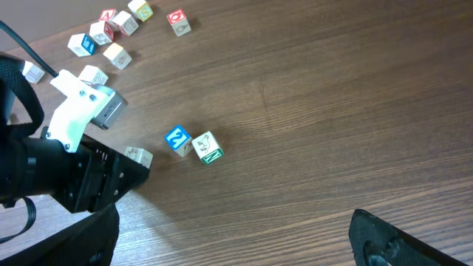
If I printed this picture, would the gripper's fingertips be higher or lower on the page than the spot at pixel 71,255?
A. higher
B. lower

A.

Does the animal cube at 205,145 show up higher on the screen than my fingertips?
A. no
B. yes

B.

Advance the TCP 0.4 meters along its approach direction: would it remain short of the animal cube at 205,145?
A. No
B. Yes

A.

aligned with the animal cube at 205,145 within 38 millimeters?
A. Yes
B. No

B.

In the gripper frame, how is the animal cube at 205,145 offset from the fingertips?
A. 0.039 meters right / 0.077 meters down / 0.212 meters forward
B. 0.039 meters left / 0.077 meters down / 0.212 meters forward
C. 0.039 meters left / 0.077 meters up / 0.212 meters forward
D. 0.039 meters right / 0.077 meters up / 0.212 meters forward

B.

